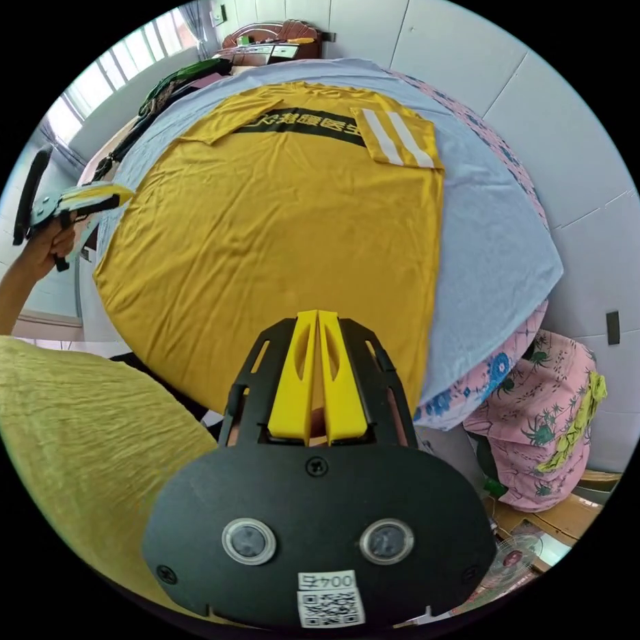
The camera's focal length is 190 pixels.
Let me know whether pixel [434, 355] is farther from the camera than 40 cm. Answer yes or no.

No.

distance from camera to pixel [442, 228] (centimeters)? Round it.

About 25 cm.

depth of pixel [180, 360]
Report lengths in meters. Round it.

About 0.22 m.

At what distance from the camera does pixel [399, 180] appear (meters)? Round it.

About 0.25 m.

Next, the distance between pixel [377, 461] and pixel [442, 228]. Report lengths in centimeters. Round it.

About 33 cm.

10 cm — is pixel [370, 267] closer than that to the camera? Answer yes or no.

No.

